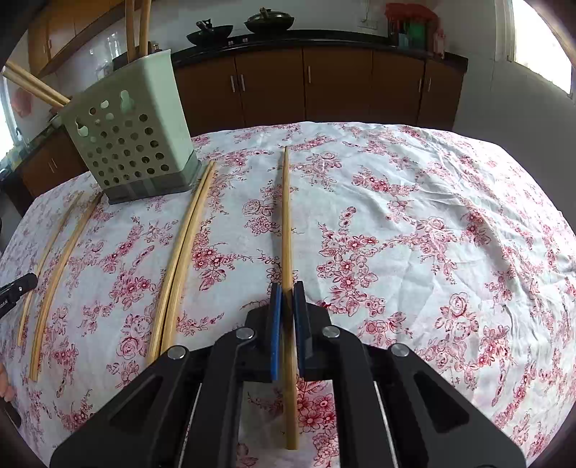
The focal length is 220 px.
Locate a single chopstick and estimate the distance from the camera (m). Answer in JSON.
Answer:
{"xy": [286, 216], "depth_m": 0.172}

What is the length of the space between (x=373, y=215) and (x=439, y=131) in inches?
11.68

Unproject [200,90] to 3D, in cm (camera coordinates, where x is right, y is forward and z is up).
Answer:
(-51.6, 104.4, 84.9)

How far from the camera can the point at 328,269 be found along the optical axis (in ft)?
0.468

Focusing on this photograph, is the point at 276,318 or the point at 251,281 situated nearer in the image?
the point at 276,318

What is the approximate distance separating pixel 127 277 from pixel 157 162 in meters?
0.113

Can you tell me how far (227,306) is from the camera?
12.9 centimetres

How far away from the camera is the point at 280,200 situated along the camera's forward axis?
0.630 ft

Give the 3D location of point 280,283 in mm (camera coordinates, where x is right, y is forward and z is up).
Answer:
(-4, 138, -31)

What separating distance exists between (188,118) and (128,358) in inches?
56.62

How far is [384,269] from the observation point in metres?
0.139

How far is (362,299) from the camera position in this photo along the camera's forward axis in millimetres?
126

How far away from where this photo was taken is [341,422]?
43mm

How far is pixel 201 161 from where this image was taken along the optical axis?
0.809 feet

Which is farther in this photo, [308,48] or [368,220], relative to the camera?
[308,48]

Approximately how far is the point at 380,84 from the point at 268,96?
2.289ft

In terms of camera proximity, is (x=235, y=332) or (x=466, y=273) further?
(x=466, y=273)

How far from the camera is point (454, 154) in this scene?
0.819ft
